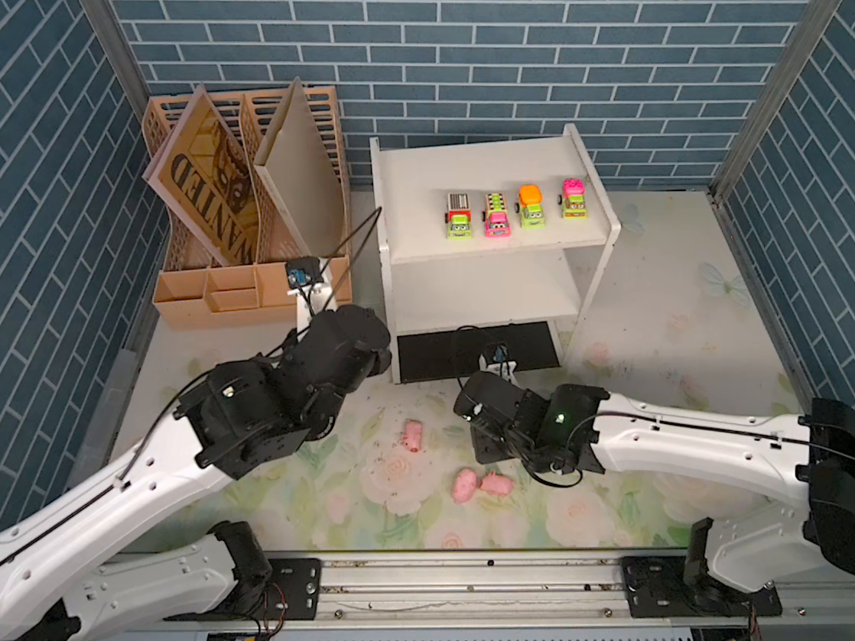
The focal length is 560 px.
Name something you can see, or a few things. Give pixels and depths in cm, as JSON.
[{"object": "orange green toy car", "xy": [528, 206], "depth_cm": 69.7}, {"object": "pink green toy car", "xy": [572, 197], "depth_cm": 70.7}, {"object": "green striped toy car", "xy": [498, 224], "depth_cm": 68.4}, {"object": "wanted poster book", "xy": [203, 167], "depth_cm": 94.5}, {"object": "beige board book", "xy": [294, 160], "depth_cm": 97.8}, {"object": "aluminium base rail", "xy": [298, 591], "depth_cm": 74.6}]
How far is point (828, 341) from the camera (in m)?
0.949
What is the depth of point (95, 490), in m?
0.421
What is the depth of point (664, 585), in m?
0.751
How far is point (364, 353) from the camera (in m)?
0.486
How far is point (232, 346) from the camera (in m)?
0.994
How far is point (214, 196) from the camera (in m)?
0.970
